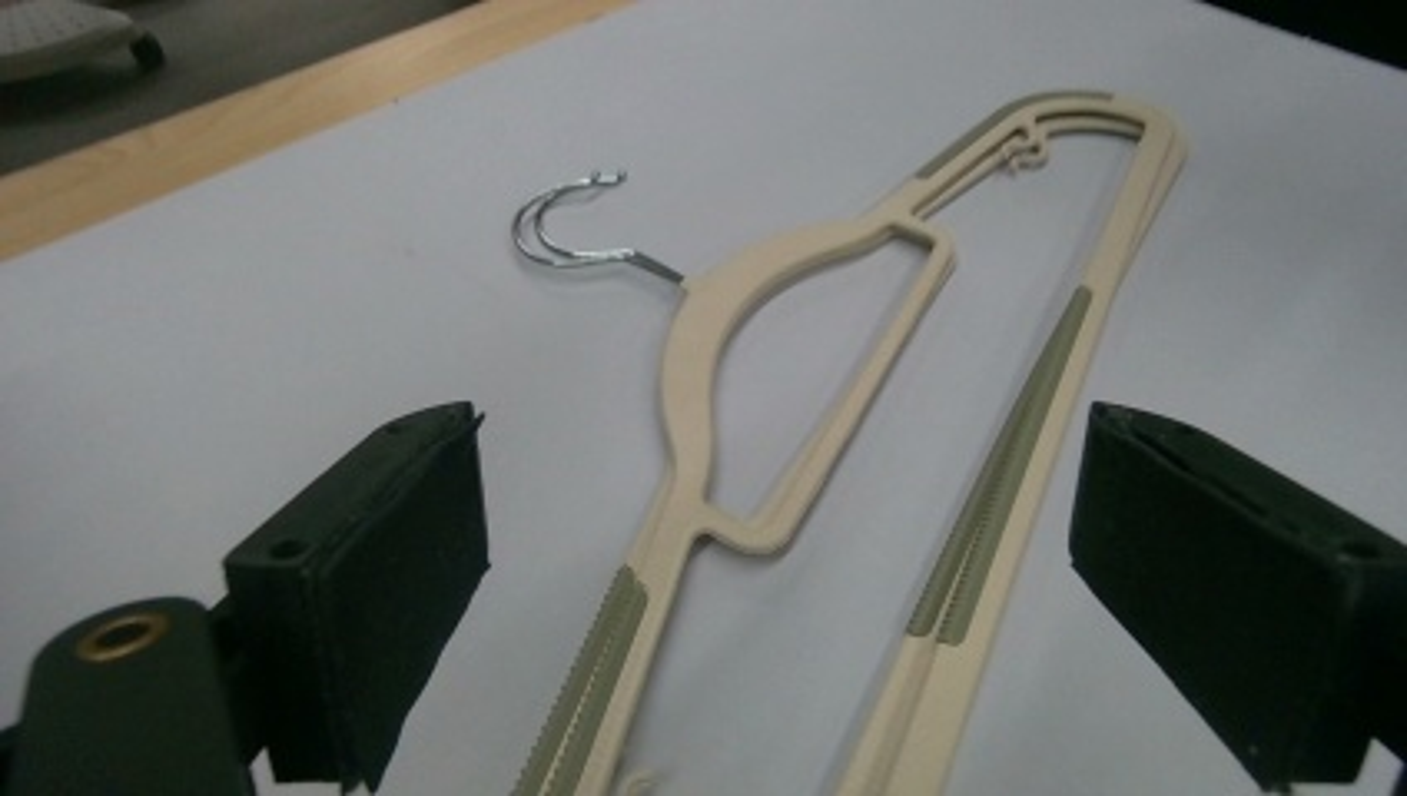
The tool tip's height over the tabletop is 9.2 centimeters.
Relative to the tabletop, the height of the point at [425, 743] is 0.0 centimeters.
